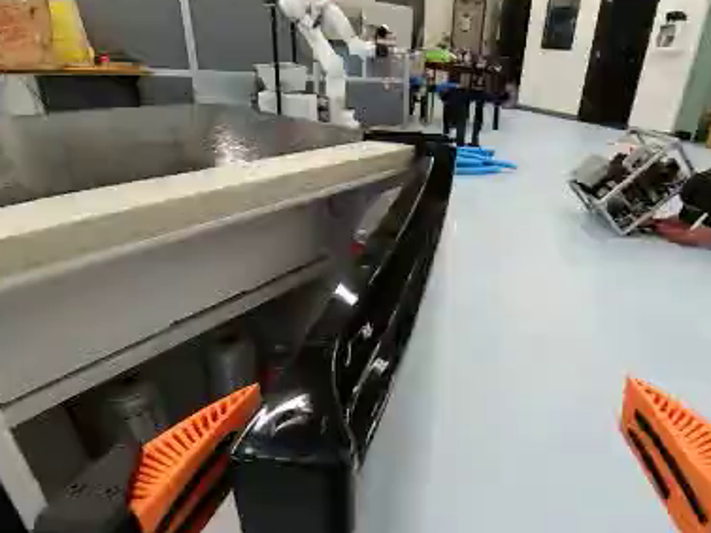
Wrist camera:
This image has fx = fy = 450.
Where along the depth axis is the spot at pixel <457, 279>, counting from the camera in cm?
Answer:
~193 cm
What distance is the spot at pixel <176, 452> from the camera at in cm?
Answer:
~14 cm
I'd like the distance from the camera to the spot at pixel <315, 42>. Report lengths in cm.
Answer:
~274 cm
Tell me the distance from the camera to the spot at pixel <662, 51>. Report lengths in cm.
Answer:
~552 cm
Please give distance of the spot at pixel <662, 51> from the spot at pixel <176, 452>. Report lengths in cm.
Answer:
~743 cm
